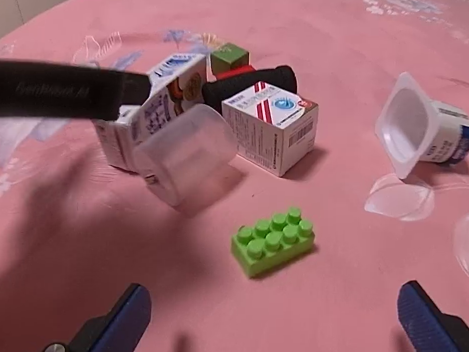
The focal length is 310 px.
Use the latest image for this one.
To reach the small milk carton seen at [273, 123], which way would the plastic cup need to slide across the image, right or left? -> right
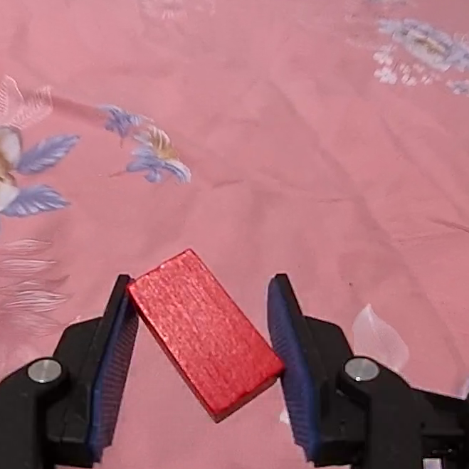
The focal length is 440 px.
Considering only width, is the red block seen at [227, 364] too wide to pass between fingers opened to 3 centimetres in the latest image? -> nope
